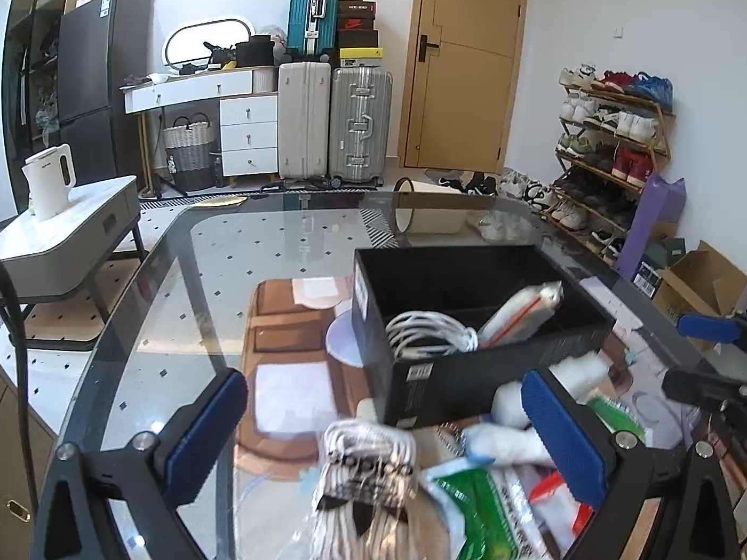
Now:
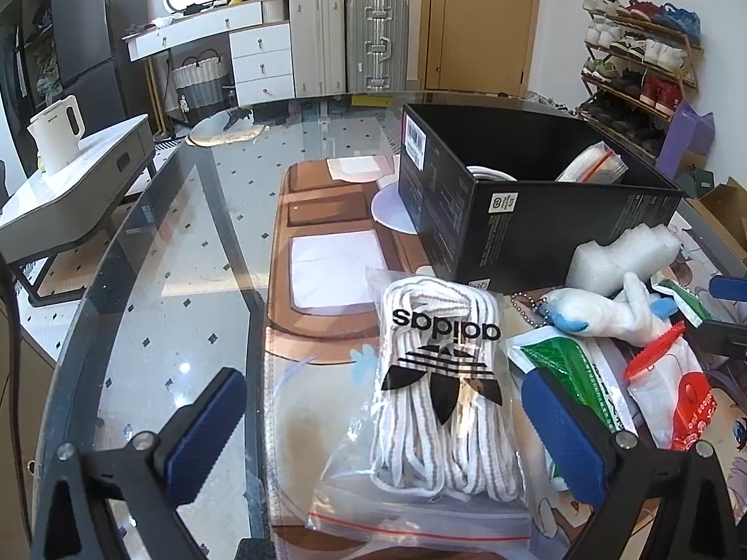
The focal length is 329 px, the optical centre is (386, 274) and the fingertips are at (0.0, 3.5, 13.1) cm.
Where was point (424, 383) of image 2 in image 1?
[348, 507]
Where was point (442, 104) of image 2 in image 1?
[395, 244]
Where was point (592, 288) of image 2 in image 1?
[508, 423]
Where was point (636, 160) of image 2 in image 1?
[582, 274]
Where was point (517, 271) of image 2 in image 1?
[445, 405]
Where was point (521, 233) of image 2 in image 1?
[445, 380]
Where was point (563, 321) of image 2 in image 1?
[474, 456]
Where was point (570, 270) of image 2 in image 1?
[493, 404]
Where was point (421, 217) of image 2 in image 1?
[367, 351]
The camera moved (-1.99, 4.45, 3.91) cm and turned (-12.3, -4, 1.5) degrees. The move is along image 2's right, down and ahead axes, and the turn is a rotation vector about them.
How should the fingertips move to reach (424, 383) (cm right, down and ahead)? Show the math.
Match in image 1: (348, 507)
Lens distortion: too large to triangulate
Depth ≈ 11.3 cm
Right of the camera ≈ 1.4 cm
Down from the camera ≈ 3.9 cm
From the fingertips = (right, down, depth) - fingertips = (1.4, 3.9, 11.3) - (0.0, 3.5, 13.1) = (1.4, 0.4, -1.8) cm
Between the fingers? yes
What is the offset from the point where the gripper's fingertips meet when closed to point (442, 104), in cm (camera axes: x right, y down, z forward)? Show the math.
Match in image 1: (395, 244)
Lens distortion: too large to triangulate
Depth ≈ 20.5 cm
Right of the camera ≈ 3.9 cm
Down from the camera ≈ -11.9 cm
From the fingertips = (right, down, depth) - fingertips = (3.9, -11.9, 20.5) - (0.0, 3.5, 13.1) = (3.9, -15.4, 7.4) cm
Between the fingers? no
